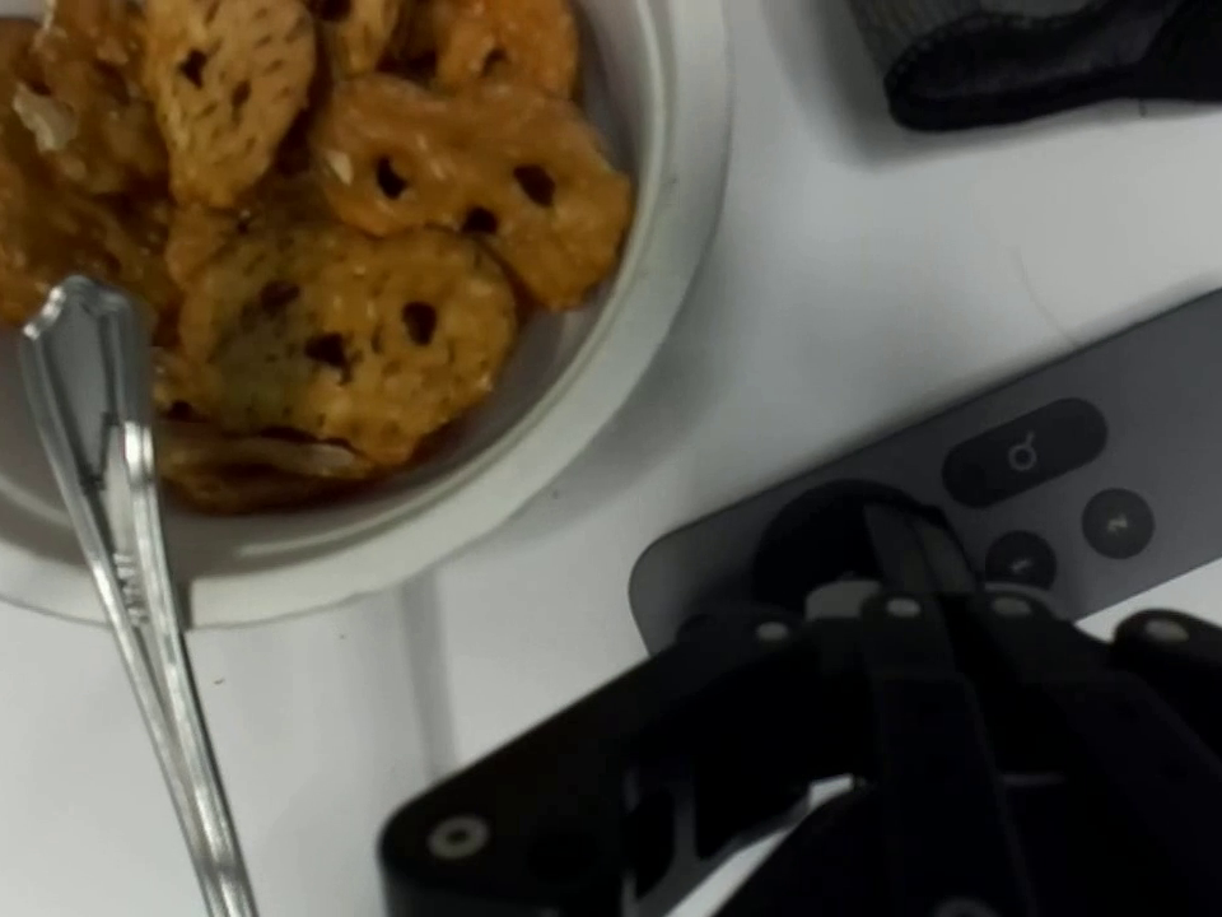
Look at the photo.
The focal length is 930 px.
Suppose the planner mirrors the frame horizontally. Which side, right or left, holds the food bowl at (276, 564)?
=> right
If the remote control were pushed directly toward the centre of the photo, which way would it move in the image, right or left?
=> left
